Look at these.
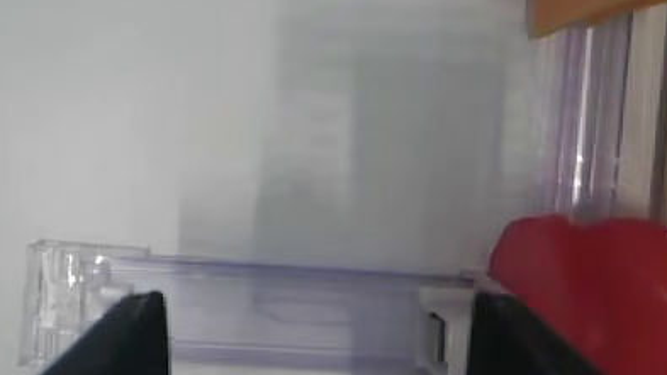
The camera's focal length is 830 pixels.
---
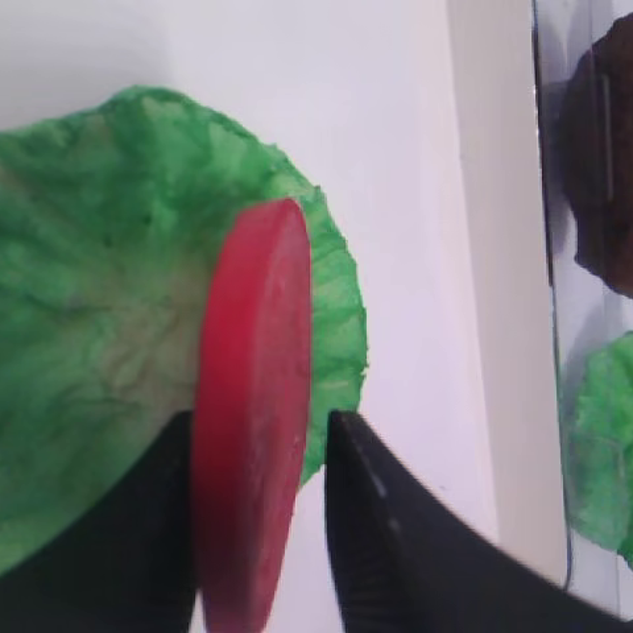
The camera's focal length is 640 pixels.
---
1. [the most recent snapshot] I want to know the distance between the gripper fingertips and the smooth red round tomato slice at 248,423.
Distance from the claw tips to the smooth red round tomato slice at 248,423 is estimated at 3.4cm.
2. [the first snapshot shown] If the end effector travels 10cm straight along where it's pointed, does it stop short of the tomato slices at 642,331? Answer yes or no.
No
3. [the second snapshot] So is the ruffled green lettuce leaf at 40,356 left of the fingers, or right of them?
The lateral correction needed for the ruffled green lettuce leaf at 40,356 is to the left.
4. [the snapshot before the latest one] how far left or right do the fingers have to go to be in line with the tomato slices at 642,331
In the left-right direction, the tomato slices at 642,331 is displaced from the claw by 8.6cm to the right.
